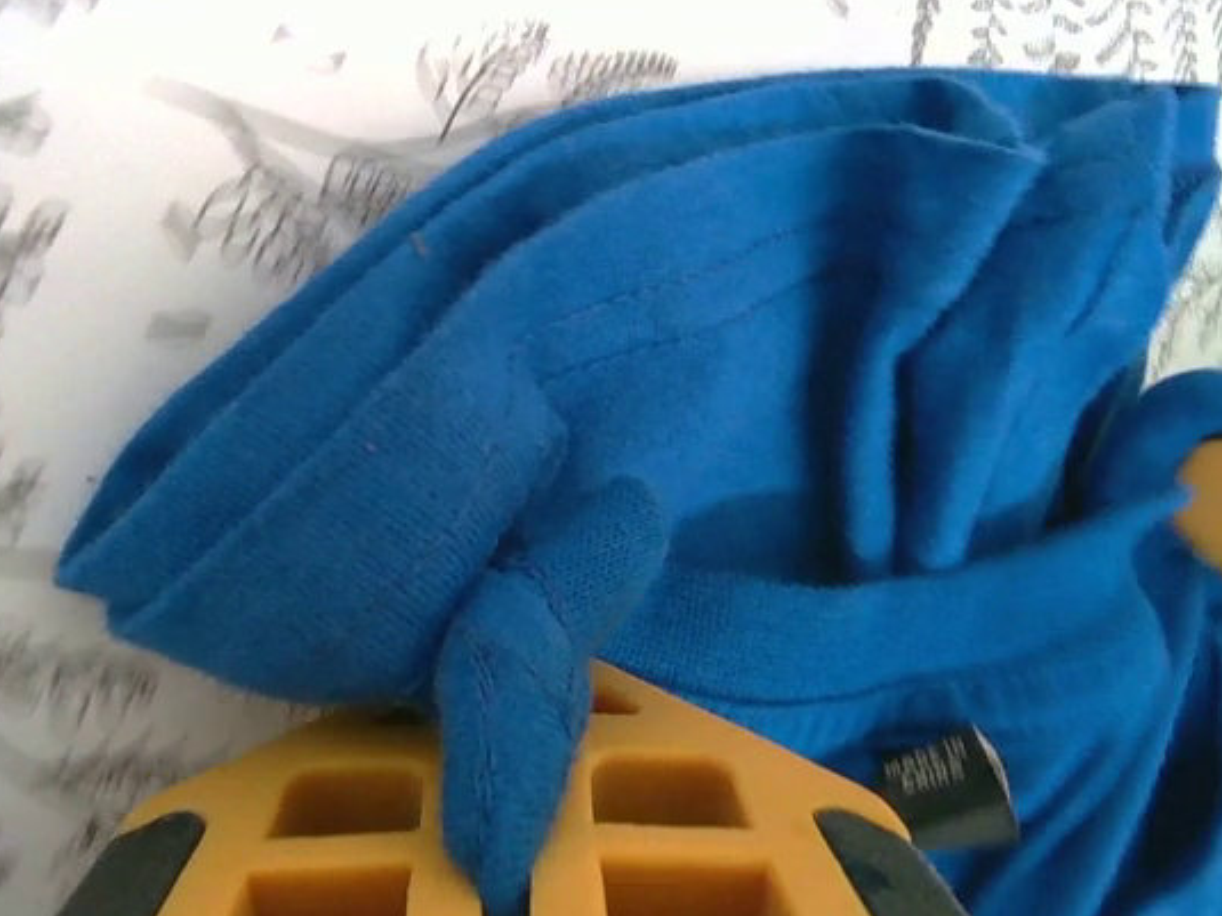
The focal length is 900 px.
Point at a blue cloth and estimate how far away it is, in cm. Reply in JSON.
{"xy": [729, 391], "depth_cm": 9.8}
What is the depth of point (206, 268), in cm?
7.6
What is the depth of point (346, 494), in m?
0.07
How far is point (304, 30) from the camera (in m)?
0.08
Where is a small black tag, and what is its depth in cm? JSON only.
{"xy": [946, 786], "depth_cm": 11.2}
